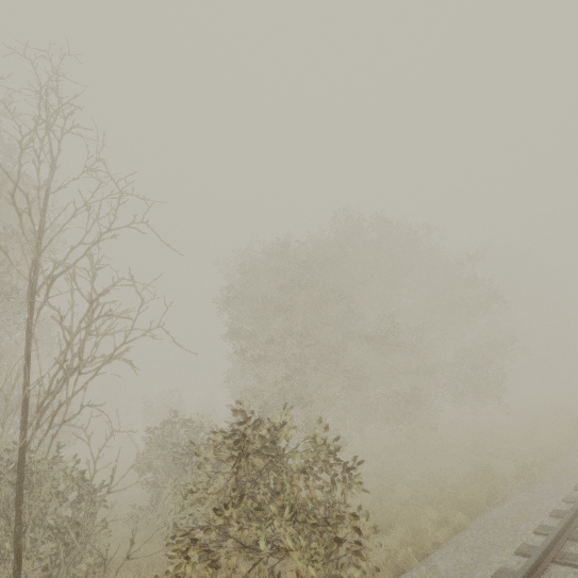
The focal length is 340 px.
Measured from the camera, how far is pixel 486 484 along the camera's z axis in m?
9.61

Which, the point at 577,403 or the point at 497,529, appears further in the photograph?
the point at 577,403

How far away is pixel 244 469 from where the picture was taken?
4880mm

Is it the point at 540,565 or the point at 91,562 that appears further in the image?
the point at 91,562

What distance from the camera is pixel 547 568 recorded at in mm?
5318

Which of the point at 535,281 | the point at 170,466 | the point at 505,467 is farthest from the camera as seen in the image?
the point at 535,281

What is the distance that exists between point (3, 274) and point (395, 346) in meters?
14.8

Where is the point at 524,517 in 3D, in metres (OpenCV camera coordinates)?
(5.23, 5.12, 7.56)

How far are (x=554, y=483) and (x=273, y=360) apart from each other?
392 inches

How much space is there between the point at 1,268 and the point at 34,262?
1445 cm

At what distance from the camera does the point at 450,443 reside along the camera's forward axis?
16943 mm

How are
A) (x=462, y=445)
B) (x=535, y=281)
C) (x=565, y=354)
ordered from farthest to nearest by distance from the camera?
(x=535, y=281) → (x=565, y=354) → (x=462, y=445)

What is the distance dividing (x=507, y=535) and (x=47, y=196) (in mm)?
11360

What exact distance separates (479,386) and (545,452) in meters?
7.39

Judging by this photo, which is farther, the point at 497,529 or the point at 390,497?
the point at 390,497

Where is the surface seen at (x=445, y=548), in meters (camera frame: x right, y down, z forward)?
(3.10, 5.18, 6.69)

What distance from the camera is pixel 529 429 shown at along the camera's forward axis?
1788cm

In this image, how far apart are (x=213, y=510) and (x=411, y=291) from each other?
22603 mm

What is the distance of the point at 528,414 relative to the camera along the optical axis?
76.6ft
